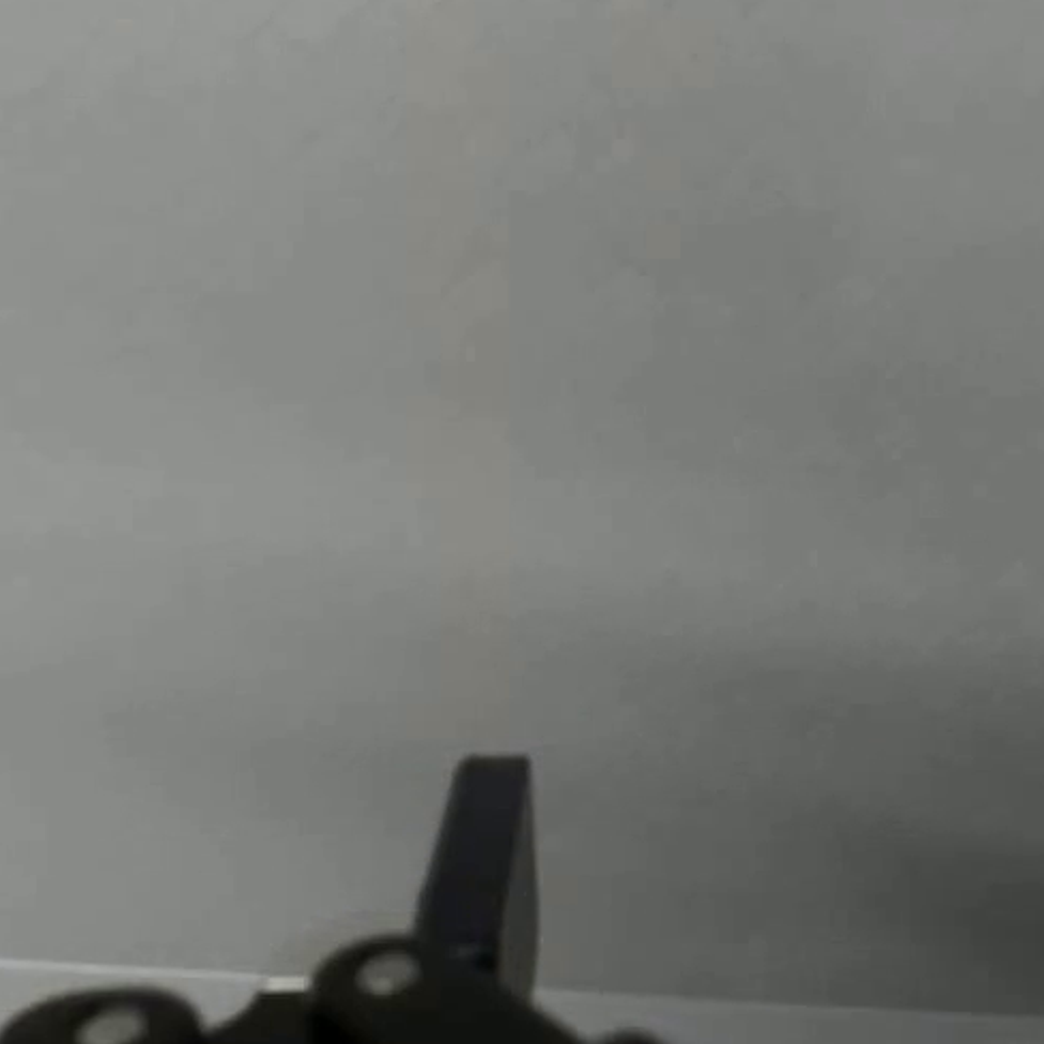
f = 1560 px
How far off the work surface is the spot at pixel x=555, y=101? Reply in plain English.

It's 0.0 centimeters up.

